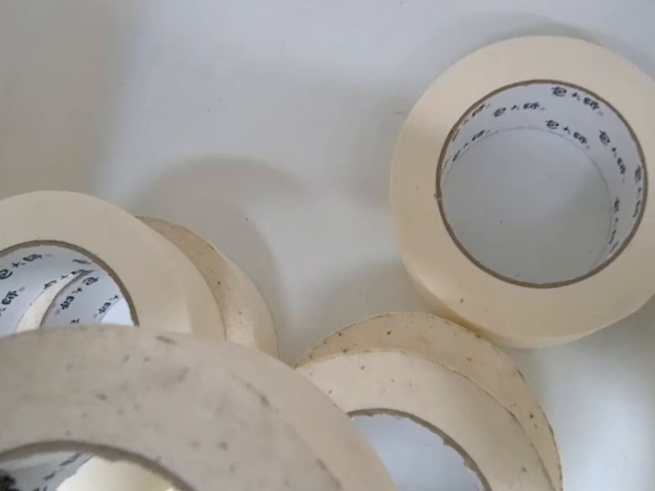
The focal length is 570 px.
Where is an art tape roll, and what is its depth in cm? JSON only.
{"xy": [537, 251], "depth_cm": 25.5}
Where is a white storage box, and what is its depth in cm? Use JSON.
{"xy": [161, 65], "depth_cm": 29.1}
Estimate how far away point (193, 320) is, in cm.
19.8
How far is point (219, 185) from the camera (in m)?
0.279
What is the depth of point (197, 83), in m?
0.288
